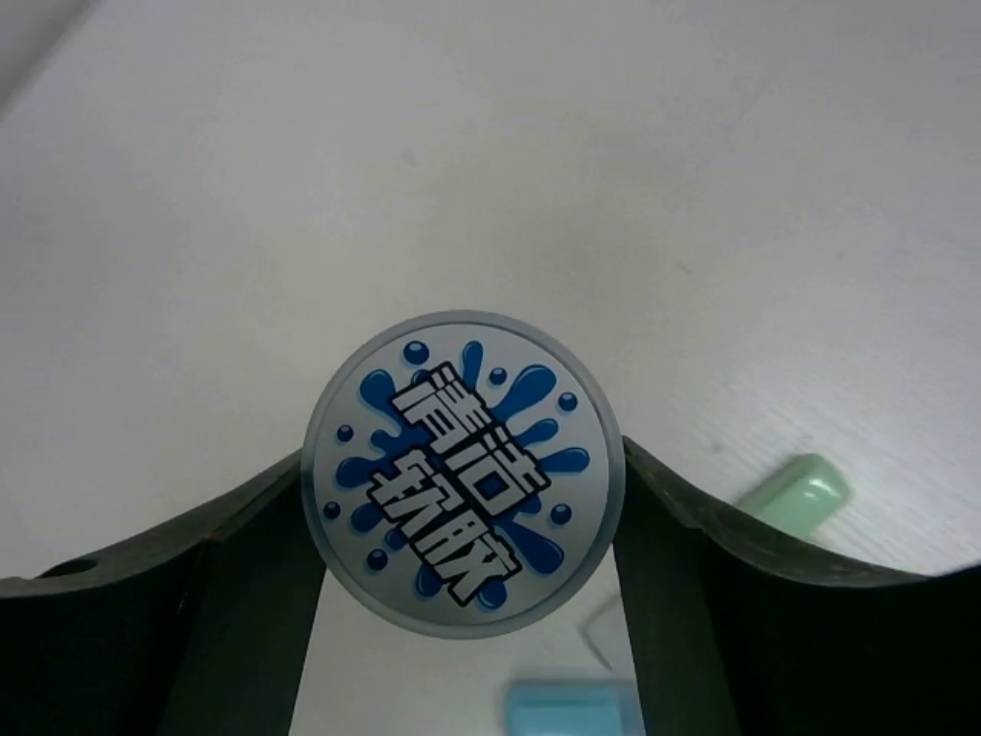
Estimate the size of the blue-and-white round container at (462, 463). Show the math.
True size ~ 6.1 cm
Edges: (348, 589), (577, 360)
Size in the image = sqrt((577 - 348)**2 + (589 - 360)**2) = 324 px
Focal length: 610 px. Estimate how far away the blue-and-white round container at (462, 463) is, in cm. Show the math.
Depth = focal length * true size / size in the image = 610 * 6.1 / 324 = 11.5 cm
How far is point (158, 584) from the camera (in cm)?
6.8
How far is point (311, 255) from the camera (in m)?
0.33
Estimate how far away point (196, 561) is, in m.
0.08
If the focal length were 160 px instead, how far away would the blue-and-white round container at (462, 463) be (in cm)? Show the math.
Depth = focal length * true size / size in the image = 160 * 6.1 / 324 = 3.0 cm
